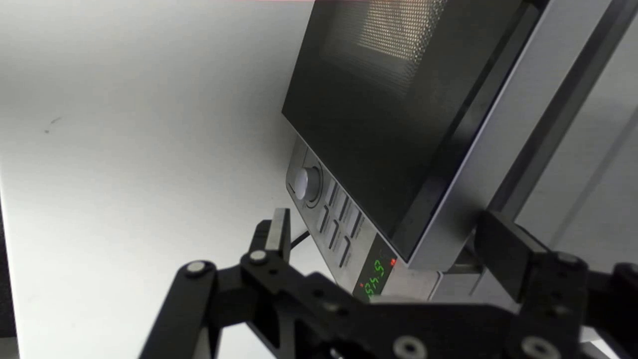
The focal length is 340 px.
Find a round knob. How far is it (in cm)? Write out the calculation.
Position in the image: (306, 181)
Edge pixels: (306, 199), (307, 167)
Size in the image = sqrt((307 - 306)^2 + (199 - 167)^2) = 32 px
True size: about 2.9 cm
Distance = focal length * true size / size in the image = 340 * 2.9 / 32 = 30.8 cm
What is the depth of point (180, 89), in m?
0.325
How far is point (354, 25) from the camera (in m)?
0.244
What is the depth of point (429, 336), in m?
0.076
